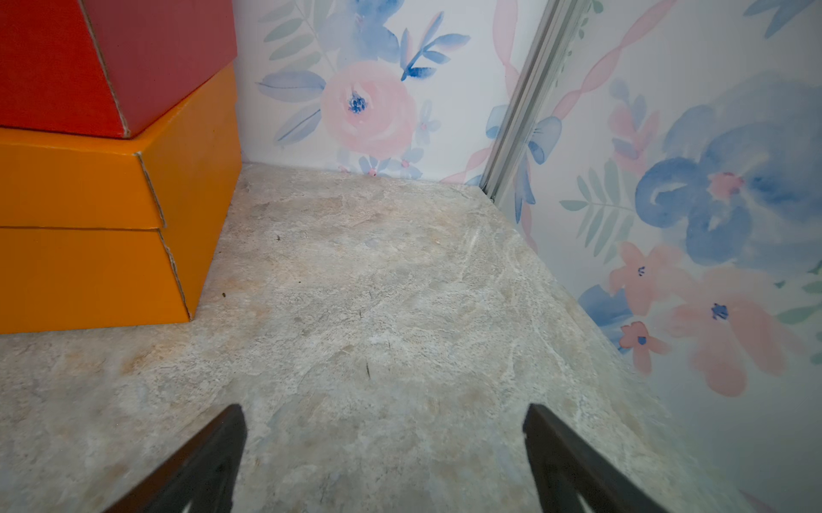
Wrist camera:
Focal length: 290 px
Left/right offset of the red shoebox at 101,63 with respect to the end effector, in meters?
left 0.122m
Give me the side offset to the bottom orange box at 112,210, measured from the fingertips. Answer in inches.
left 5.6in
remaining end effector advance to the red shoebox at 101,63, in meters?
roughly 0.076m
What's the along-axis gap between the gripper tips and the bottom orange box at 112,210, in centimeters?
roughly 7.7cm
